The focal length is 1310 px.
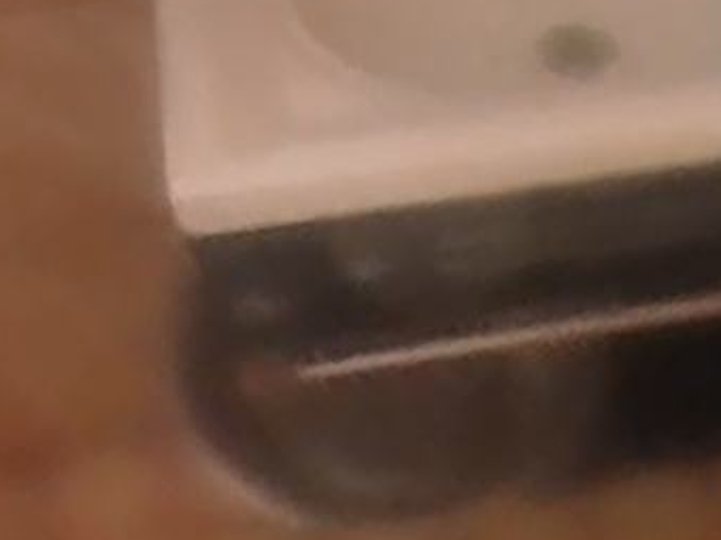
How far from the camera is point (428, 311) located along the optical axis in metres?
0.833

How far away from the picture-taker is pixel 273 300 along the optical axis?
2.600 ft

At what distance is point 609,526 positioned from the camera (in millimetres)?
1349

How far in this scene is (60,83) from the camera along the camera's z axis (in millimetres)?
1327

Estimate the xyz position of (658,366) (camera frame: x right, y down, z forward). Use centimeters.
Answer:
(24.4, 8.0, 106.3)

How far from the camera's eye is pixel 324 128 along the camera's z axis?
2.388 feet

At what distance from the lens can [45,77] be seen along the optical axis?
132.0 cm

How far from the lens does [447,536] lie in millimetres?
1382

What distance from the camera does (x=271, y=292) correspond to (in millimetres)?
783

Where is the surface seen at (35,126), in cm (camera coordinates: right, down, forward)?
(-32.6, -14.6, 134.4)

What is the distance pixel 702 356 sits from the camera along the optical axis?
105.5 cm

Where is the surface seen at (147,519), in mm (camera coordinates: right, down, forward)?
(-223, 263, 1440)

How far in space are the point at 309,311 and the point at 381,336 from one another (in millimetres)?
61
